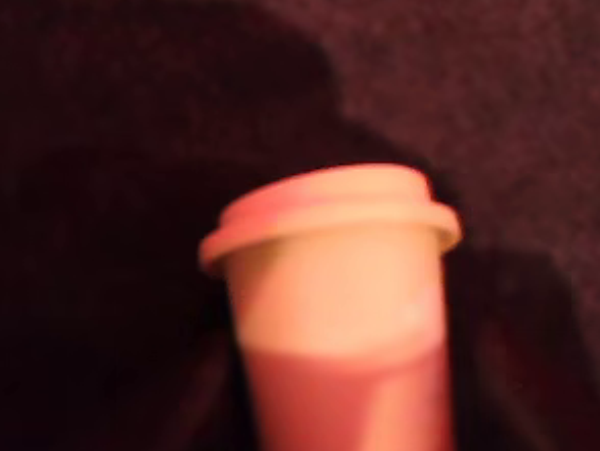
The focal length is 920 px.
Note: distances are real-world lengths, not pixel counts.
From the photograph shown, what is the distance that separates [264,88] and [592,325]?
6.6cm

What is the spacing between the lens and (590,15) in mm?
175

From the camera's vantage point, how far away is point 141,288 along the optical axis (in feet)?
0.45

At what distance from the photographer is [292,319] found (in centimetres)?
11.2

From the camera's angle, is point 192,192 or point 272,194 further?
point 192,192

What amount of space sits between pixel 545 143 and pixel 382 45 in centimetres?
3.4

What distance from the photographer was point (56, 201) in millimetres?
142

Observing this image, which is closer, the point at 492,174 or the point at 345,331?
the point at 345,331

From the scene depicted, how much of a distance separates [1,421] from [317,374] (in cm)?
4.7

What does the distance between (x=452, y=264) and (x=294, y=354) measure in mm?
45

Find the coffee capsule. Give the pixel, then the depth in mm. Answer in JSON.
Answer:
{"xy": [339, 347], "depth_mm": 109}

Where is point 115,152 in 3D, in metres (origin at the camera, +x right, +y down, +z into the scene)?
(-0.029, -0.012, 0.147)

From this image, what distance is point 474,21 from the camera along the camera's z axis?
0.554 ft

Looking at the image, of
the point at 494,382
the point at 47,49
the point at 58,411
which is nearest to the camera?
the point at 494,382

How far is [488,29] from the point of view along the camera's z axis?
6.65 inches

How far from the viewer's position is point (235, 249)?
11.7cm

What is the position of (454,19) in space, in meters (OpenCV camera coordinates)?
(0.029, -0.038, 0.168)

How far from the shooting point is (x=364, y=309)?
0.11m
